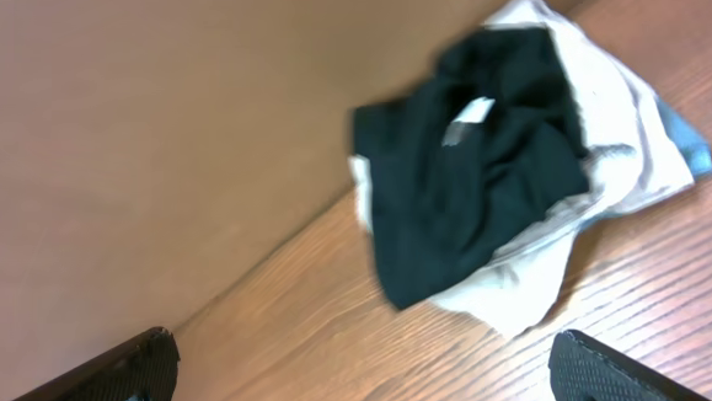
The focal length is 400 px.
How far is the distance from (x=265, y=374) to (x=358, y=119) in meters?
0.396

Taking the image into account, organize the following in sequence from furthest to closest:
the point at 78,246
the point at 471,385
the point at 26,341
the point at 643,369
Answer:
the point at 26,341 → the point at 78,246 → the point at 471,385 → the point at 643,369

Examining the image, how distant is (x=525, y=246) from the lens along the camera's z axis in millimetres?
334

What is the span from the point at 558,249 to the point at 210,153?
0.352m

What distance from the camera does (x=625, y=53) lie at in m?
0.413

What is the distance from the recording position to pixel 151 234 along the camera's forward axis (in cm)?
49.5

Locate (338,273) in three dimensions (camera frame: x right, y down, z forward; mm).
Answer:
(-24, 102, 555)

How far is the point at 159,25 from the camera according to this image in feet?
0.996

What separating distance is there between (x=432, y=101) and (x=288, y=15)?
0.142 m

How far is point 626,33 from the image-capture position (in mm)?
419

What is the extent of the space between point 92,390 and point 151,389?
0.019m

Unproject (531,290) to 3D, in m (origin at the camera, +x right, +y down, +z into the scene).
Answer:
(0.158, 0.081, 0.354)

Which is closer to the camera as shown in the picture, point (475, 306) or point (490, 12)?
point (475, 306)

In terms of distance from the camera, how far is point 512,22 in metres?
0.394

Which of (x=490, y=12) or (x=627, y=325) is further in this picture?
(x=490, y=12)

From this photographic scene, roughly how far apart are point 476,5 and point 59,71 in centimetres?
38.0

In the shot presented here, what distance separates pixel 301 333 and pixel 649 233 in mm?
431

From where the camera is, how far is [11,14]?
0.262 m

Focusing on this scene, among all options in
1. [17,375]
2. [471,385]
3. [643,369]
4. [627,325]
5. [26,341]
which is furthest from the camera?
[17,375]

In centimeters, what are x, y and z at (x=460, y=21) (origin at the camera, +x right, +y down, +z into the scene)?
(11.1, -19.0, 42.1)

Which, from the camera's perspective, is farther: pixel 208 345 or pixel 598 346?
pixel 208 345

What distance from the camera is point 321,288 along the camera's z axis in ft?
1.856

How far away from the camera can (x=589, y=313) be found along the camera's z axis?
14.21 inches
